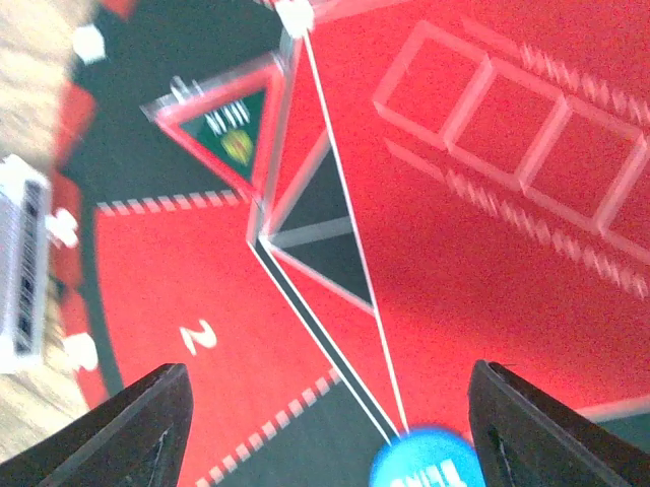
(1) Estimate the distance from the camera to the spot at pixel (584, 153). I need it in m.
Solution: about 0.171 metres
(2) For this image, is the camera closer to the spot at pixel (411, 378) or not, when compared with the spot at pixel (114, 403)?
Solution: no
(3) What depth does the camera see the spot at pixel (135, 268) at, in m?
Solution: about 0.185 metres
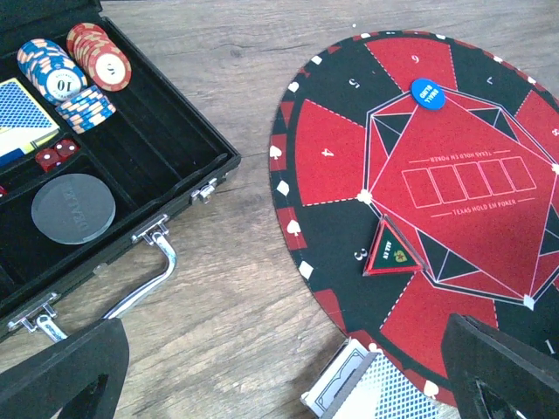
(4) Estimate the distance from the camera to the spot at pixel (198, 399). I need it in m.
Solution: about 0.259 metres
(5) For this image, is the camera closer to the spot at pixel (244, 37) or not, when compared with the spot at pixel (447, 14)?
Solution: yes
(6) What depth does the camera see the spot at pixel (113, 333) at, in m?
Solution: about 0.088 metres
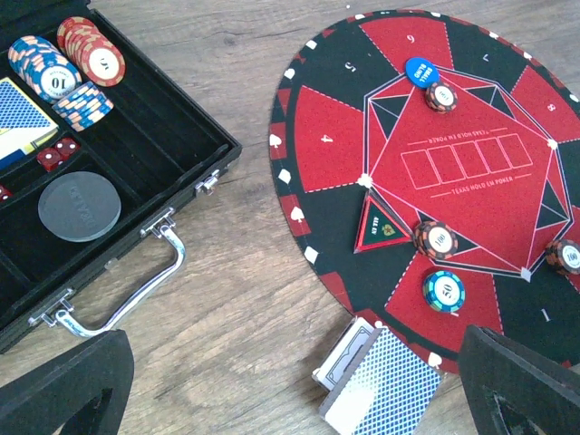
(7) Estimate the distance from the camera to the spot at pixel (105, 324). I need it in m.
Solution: about 0.272 metres
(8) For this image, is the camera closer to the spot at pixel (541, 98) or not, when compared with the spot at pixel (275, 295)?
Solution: no
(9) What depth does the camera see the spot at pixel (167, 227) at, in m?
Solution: about 0.294 metres
